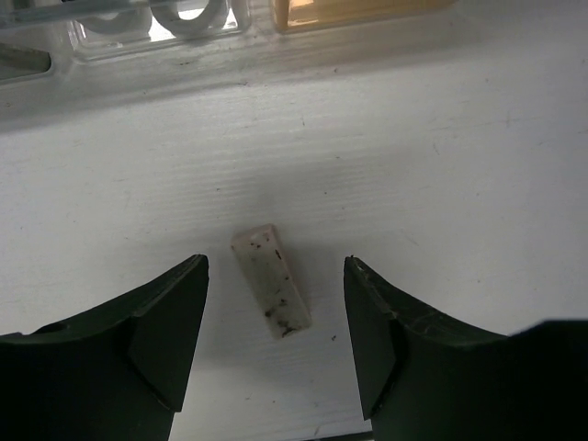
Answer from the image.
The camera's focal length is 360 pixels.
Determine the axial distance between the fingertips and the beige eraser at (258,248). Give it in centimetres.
1.1

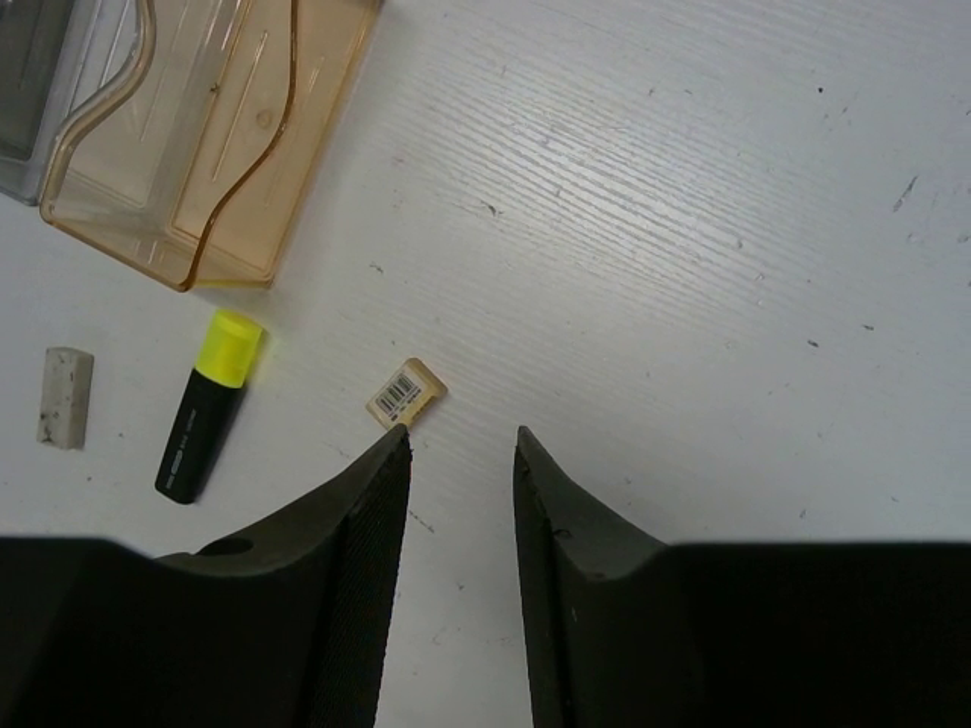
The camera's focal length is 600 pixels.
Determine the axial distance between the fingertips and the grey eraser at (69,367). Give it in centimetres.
12.0

